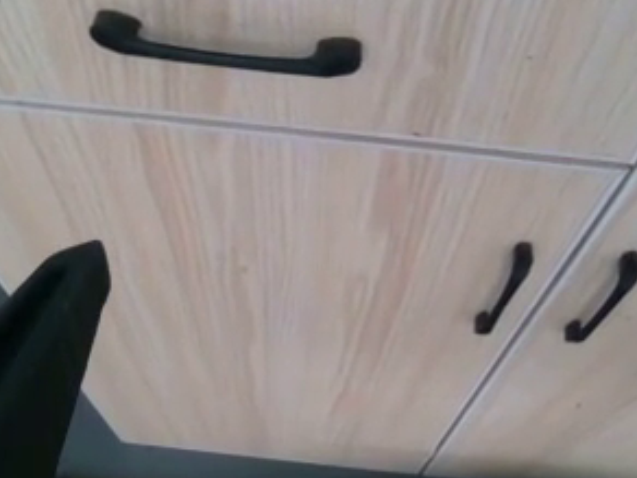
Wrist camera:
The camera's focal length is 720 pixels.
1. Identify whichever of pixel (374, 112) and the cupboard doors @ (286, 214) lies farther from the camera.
cupboard doors @ (286, 214)
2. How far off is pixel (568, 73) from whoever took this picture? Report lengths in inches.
13.8
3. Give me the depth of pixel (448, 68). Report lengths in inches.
14.0
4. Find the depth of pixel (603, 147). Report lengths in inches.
15.4
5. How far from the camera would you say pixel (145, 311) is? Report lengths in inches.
24.6
